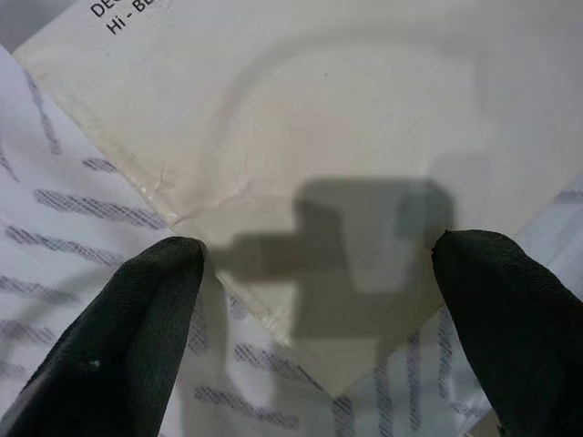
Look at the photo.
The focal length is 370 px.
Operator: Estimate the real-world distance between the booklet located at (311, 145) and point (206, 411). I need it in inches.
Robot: 3 in or so.
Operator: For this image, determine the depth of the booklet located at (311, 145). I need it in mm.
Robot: 104 mm or so.
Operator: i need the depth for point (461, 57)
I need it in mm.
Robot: Looks like 106 mm.
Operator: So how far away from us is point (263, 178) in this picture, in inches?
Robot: Looks like 4 in.
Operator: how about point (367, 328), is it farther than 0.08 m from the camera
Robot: Yes
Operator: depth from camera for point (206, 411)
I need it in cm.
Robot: Maybe 11 cm.
